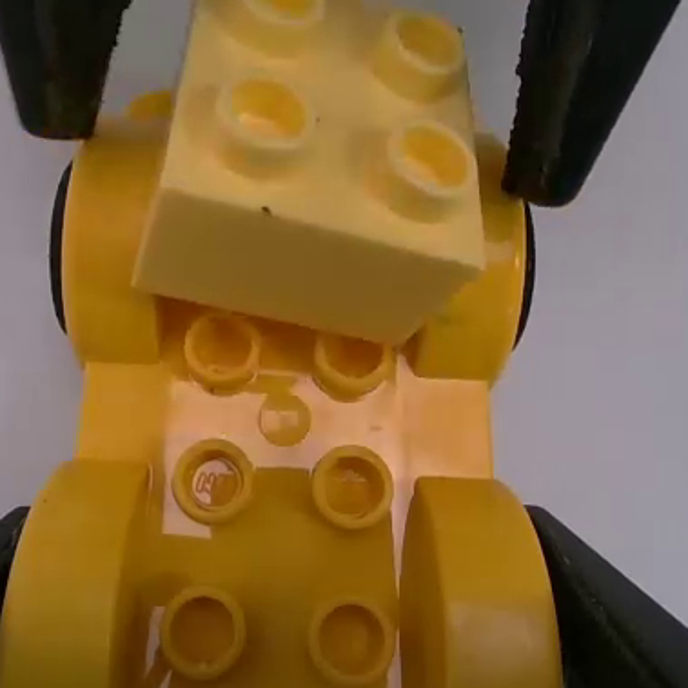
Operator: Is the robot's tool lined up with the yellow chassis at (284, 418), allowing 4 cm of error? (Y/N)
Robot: Y
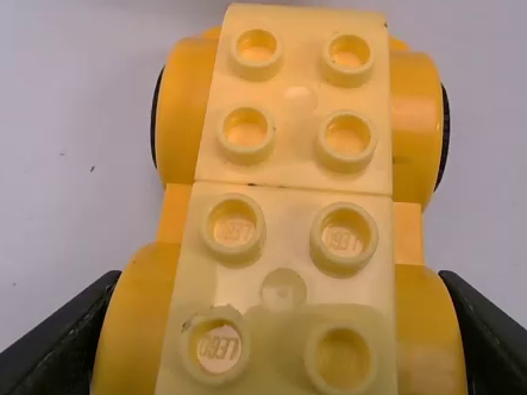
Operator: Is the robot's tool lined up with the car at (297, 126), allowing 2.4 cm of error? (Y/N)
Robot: N
